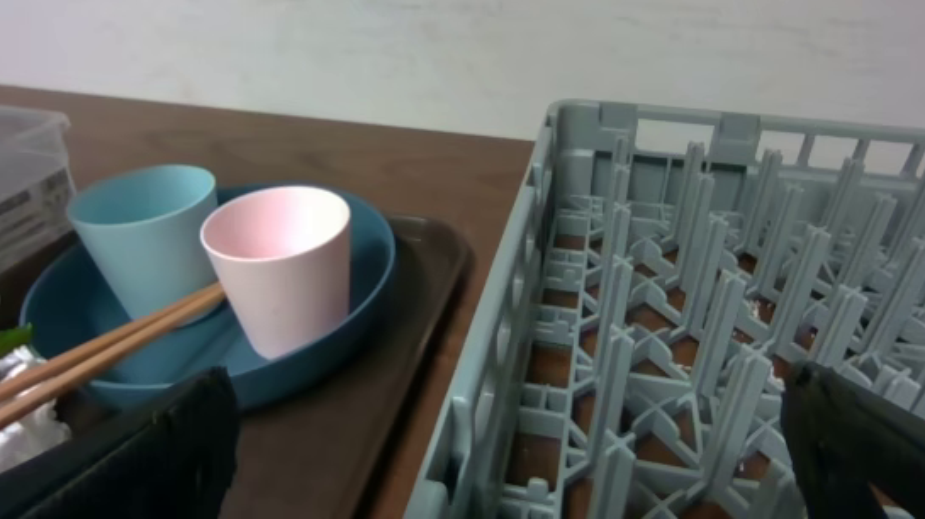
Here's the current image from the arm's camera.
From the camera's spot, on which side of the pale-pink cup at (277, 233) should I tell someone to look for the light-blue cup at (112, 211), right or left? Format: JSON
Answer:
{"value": "left"}
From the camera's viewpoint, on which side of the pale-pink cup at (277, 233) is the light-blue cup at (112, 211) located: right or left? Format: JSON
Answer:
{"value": "left"}
